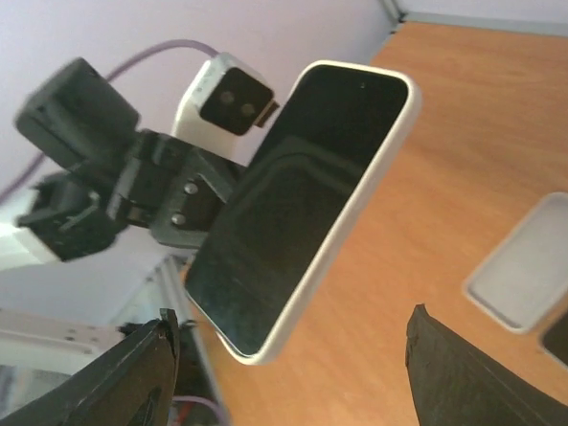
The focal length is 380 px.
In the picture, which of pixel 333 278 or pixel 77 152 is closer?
pixel 77 152

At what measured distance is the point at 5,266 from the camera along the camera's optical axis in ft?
1.126

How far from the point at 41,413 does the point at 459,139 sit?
1.844ft

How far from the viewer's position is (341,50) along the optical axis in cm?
78.6

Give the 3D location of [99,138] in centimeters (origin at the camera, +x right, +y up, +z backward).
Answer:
(-13.8, 5.6, -28.1)

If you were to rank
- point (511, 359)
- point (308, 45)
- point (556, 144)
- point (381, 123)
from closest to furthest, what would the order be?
point (381, 123)
point (511, 359)
point (556, 144)
point (308, 45)

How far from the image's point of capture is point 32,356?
44.6cm

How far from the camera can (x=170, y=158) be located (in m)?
0.237

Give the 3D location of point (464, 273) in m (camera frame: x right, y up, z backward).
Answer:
(0.206, -0.069, -0.427)

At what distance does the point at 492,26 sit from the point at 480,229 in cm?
37.1

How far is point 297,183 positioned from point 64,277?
768 millimetres

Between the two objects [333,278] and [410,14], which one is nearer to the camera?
[333,278]

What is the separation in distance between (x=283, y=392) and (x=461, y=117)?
0.458 meters

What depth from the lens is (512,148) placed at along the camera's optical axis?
463 millimetres

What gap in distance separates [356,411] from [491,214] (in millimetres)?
276

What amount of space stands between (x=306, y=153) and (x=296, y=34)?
63.5cm

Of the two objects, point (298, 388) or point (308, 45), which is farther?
point (308, 45)

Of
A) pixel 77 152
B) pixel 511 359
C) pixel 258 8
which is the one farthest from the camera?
pixel 258 8

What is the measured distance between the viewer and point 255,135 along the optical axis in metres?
0.767

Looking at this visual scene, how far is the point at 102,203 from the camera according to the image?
1.024 feet

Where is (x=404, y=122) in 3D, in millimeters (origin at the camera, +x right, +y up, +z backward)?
(51, 39, -158)

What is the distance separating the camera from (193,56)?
67.3 centimetres

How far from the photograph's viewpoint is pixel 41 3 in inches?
21.51
